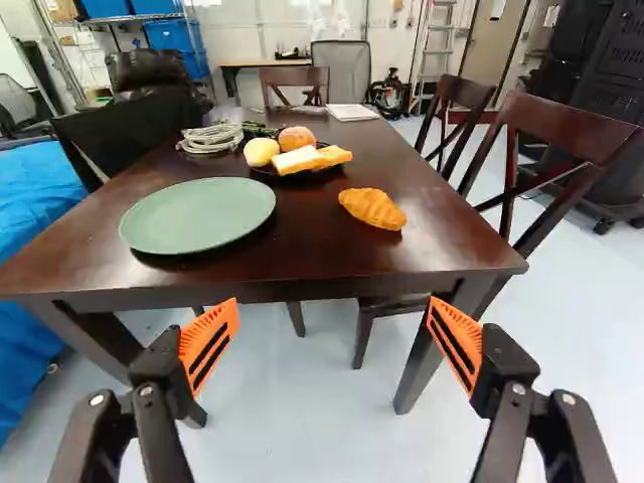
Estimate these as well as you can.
The depth of the dark tabletop is 37.5 cm.
In reality, the croissant is 6.5 cm wide.
The estimated distance from the dark tabletop to the dark dish is 27.7 cm.
The distance of the croissant from the wooden chair is about 51.2 cm.
